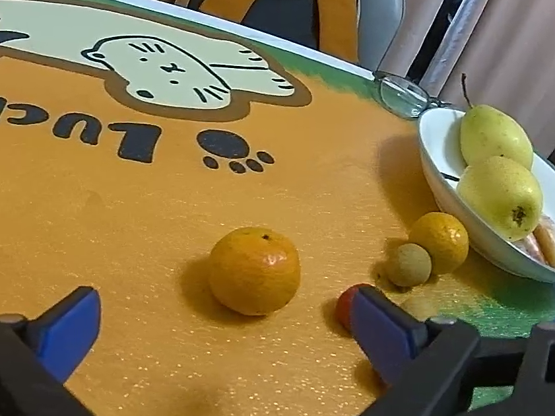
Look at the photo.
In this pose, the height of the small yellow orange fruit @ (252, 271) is 3.6 cm.
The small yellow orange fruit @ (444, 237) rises 3.8 cm from the table.
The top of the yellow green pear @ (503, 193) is 7.2 cm above the table.
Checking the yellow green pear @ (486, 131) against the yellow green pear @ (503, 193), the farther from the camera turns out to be the yellow green pear @ (486, 131).
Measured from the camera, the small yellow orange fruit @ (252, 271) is 21.5 cm away.
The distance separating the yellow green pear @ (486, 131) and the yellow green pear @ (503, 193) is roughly 11.9 cm.
